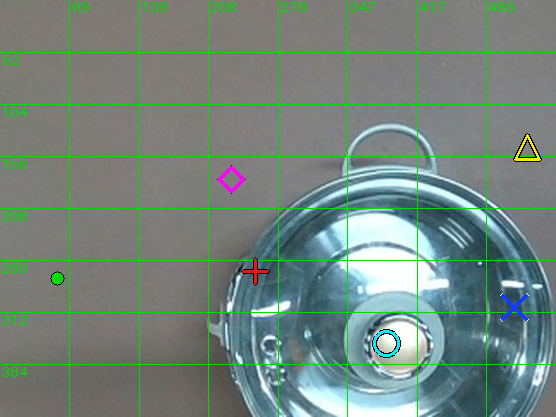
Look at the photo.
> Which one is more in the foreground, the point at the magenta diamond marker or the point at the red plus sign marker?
point at the red plus sign marker
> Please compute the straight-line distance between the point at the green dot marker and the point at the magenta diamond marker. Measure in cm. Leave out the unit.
18.8
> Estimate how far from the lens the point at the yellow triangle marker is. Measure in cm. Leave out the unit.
61.3
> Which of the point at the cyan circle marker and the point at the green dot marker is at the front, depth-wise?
point at the cyan circle marker
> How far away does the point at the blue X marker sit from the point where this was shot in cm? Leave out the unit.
51.4
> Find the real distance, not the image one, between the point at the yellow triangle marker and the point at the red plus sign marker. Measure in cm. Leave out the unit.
28.4
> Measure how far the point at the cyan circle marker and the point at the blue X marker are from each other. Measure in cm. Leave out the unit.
13.8
